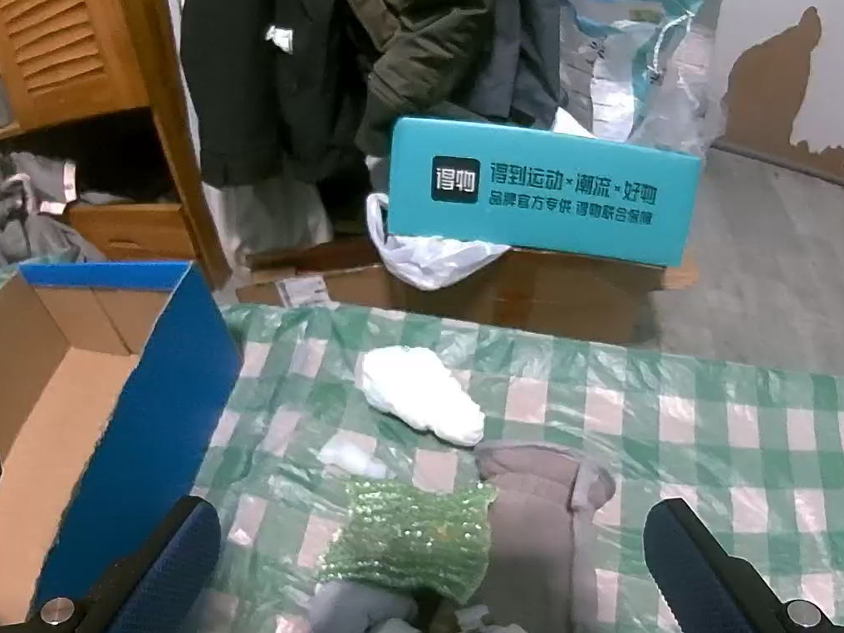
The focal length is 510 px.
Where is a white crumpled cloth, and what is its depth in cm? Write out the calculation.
Pixel: (422, 396)
Endpoints: (359, 355), (484, 423)
Size in the image = sqrt((484 - 359)^2 + (423 - 355)^2) = 142 px
True size ≈ 9.8 cm
Depth = focal length * true size / size in the image = 510 * 9.8 / 142 = 35.2 cm
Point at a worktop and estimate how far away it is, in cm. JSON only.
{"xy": [787, 421], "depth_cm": 35.0}
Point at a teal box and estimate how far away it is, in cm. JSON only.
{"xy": [542, 197], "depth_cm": 53.3}
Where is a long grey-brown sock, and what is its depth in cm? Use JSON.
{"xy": [551, 554], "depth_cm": 27.4}
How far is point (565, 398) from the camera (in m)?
0.380
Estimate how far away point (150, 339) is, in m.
0.277
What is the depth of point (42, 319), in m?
0.393
